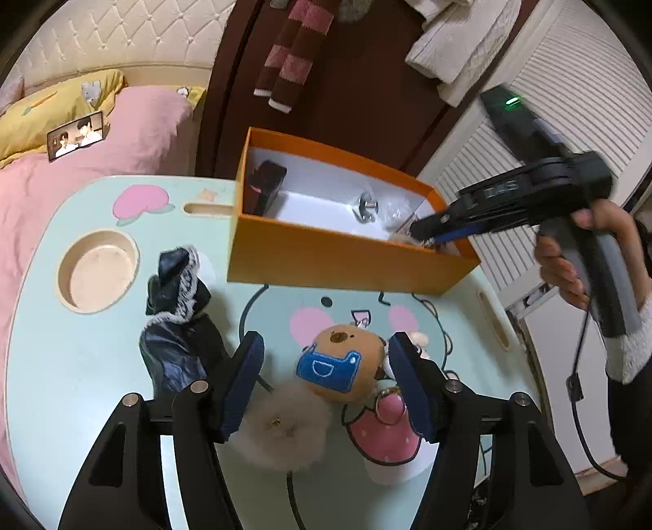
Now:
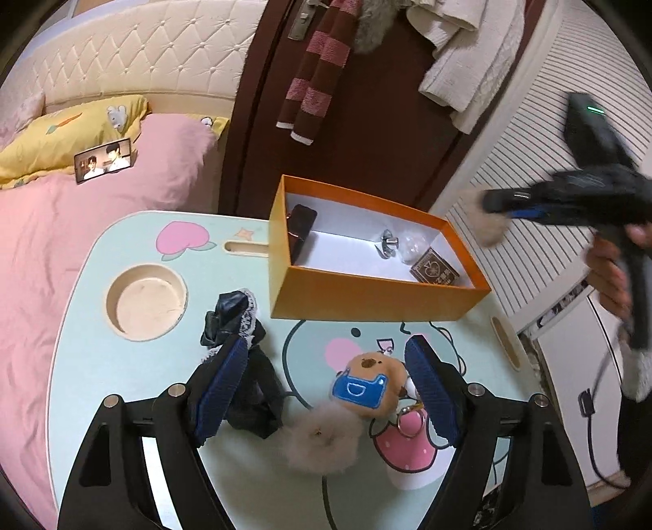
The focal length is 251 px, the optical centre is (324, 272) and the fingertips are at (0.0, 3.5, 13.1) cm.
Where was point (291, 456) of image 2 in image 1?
[244, 450]
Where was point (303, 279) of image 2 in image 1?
[263, 233]
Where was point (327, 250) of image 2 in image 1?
[297, 211]
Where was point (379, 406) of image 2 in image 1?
[350, 390]
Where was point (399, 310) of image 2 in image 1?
[377, 277]
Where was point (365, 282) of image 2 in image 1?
[338, 240]
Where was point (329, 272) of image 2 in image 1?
[295, 226]
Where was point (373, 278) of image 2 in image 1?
[348, 236]
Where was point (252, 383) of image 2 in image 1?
[193, 358]
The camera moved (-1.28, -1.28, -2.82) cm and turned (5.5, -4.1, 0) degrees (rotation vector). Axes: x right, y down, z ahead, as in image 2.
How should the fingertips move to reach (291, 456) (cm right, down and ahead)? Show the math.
Same point in image 1: (244, 450)
Lens distortion: too large to triangulate
Estimated depth ≈ 12.1 cm
Right of the camera ≈ -2.0 cm
Down from the camera ≈ 11.2 cm
From the fingertips = (right, down, depth) - fingertips = (-2.0, 11.2, 12.1) - (0.0, 3.5, 13.1) = (-2.0, 7.7, -1.0) cm
If I closed now, would that point be between the fingertips? no
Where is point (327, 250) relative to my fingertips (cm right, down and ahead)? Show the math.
Same point in image 1: (297, 211)
Lens distortion: too large to triangulate
Estimated depth ≈ 28.9 cm
Right of the camera = (x - centre x) * depth / focal length = (327 - 324) * 28.9 / 251 = 0.3 cm
Down from the camera = (y - centre y) * depth / focal length = (250 - 272) * 28.9 / 251 = -2.5 cm
From the fingertips = (right, down, depth) - fingertips = (0.3, -2.5, 28.9) - (0.0, 3.5, 13.1) = (0.3, -6.0, 15.8) cm
If I closed now, would that point be between the fingertips? no
